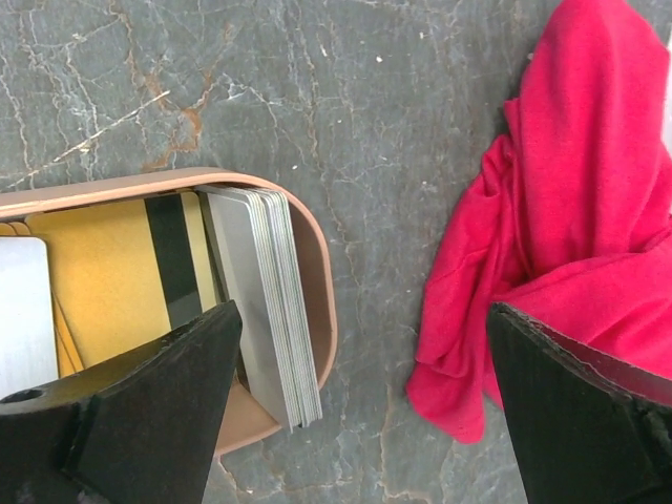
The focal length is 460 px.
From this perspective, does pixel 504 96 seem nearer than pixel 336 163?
No

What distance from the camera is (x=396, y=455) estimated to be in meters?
0.27

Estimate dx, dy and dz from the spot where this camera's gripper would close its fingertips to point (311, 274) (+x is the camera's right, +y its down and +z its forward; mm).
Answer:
(-17, -9, 24)

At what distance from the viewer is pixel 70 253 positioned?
0.516 ft

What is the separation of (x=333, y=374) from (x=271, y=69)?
0.15 m

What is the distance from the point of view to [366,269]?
0.23 meters

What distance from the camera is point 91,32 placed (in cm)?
15.9

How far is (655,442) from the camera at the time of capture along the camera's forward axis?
0.190 ft

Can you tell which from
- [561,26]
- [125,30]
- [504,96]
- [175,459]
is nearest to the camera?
[175,459]

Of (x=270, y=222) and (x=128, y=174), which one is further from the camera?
(x=128, y=174)

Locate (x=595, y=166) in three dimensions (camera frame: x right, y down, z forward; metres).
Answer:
(0.120, -0.040, 0.202)

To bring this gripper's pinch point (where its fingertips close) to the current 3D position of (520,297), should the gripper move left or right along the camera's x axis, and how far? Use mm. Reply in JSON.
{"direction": "right", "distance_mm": 75}

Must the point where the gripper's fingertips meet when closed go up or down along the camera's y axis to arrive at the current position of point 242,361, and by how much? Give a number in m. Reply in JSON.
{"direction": "down", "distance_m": 0.029}

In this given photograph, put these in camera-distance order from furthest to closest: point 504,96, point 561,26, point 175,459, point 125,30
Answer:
point 504,96 → point 561,26 → point 125,30 → point 175,459

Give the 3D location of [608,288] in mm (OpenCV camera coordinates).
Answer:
(114, 15, 183)

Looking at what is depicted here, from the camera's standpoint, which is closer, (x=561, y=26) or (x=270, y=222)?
(x=270, y=222)

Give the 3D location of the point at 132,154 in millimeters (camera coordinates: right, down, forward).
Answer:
(-75, -36, 173)

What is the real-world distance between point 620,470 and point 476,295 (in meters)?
0.17

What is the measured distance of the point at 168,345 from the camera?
101 millimetres

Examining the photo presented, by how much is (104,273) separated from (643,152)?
231 mm

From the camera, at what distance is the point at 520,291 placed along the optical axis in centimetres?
19.9

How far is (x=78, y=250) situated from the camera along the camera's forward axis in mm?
158

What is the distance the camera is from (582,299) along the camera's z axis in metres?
0.19

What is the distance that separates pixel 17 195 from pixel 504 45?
0.739 feet

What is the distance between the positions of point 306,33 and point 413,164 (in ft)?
0.26

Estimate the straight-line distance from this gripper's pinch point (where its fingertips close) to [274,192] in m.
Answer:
0.04

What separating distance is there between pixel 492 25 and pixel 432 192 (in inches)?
3.56
